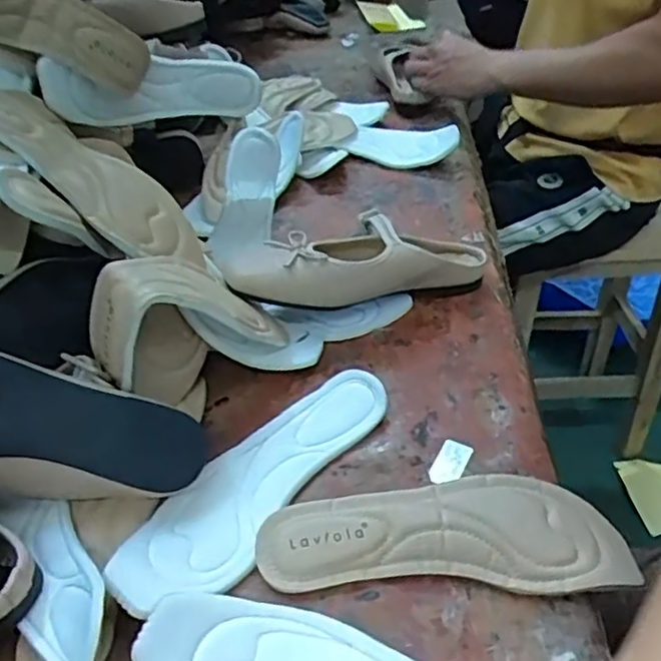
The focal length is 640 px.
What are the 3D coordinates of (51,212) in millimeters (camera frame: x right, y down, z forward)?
(-177, -75, 406)

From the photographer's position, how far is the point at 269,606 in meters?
0.365

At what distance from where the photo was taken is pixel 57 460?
0.399 meters

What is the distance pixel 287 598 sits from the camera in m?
0.373

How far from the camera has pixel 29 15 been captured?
0.510m

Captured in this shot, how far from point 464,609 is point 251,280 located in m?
0.280

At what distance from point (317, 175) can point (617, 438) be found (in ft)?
3.067

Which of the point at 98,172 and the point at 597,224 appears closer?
the point at 98,172

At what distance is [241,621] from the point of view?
358 millimetres

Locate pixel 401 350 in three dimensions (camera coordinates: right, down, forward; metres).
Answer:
(0.060, 0.017, 0.544)

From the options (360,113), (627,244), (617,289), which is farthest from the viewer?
(617,289)

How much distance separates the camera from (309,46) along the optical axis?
47.10 inches

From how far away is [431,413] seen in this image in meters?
0.486

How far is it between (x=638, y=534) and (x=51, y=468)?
1.129 m

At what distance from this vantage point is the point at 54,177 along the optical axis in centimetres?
46.1

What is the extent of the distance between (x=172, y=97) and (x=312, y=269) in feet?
0.844

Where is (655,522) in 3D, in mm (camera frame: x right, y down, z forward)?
(596, 352, 1175)

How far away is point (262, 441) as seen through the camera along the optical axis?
1.510 feet

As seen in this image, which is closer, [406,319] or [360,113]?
[406,319]

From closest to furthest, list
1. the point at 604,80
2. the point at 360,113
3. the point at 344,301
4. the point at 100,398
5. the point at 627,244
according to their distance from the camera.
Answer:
the point at 100,398 < the point at 344,301 < the point at 604,80 < the point at 360,113 < the point at 627,244

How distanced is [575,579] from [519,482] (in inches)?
2.73

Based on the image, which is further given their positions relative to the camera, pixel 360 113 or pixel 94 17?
pixel 360 113

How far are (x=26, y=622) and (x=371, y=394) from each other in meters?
0.265
